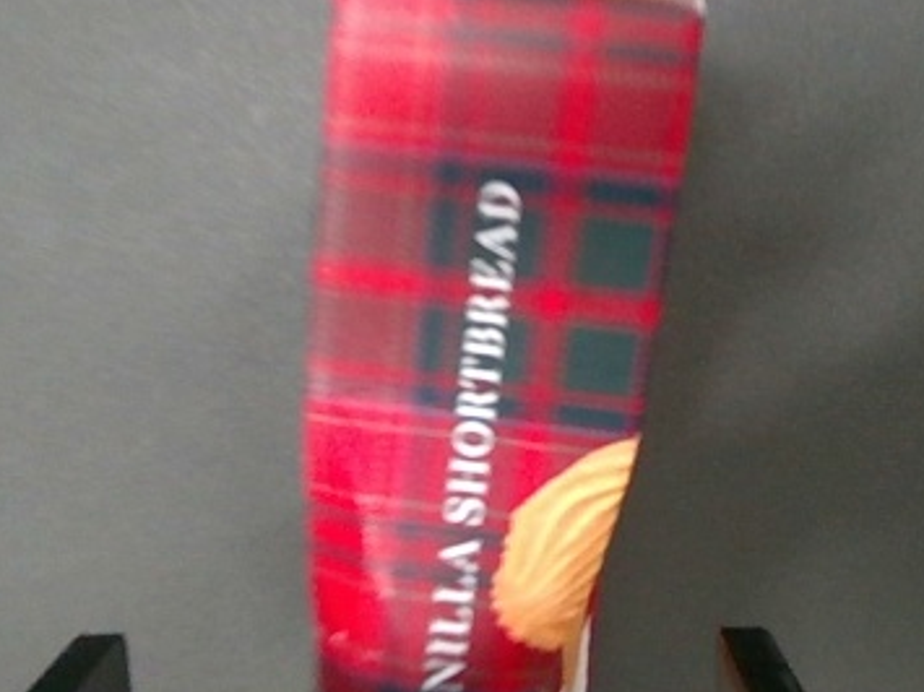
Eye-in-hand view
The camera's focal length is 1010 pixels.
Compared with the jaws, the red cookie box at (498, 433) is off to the right.
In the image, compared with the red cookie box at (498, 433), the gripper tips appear lower.
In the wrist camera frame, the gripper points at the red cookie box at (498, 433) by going up.
